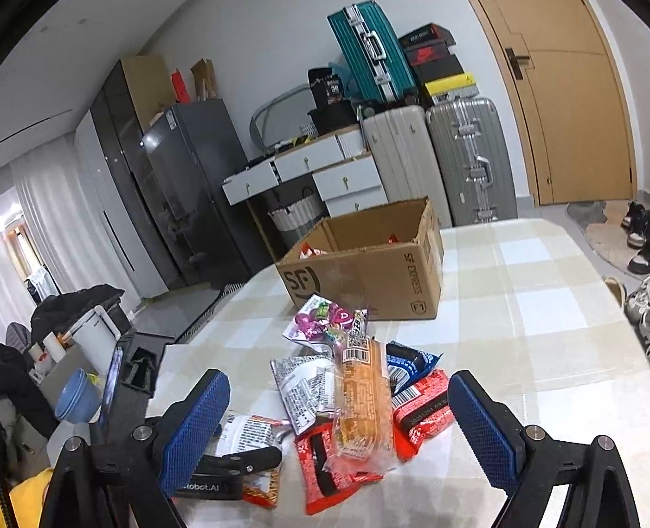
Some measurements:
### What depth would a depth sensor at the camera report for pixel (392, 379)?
Pixel (392, 379) sits about 25.6 centimeters away.

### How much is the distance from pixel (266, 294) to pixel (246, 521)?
They're about 48.4 centimeters apart.

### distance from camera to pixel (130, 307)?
About 326.3 centimeters.

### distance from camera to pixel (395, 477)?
18.3 centimeters.

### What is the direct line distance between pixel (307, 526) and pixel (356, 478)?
They're about 6.4 centimeters apart.

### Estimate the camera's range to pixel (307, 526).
Looks like 16.1 centimeters.

